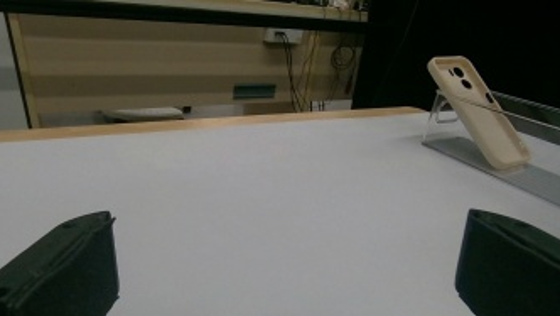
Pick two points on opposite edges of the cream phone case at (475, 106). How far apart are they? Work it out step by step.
Actual span ≈ 17.3 cm
Edges: (443, 57), (515, 166)
Apparent span = √((515 − 443)² + (166 − 57)²) = 131 px
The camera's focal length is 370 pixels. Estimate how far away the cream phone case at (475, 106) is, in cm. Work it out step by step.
Distance = focal length × actual span / apparent span = 370 × 17.3 / 131 = 48.9 cm
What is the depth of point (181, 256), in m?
0.251
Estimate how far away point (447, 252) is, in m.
0.285
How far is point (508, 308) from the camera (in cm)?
7.9
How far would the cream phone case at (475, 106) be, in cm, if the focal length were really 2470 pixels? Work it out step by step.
Distance = focal length × actual span / apparent span = 2470 × 17.3 / 131 = 326.2 cm
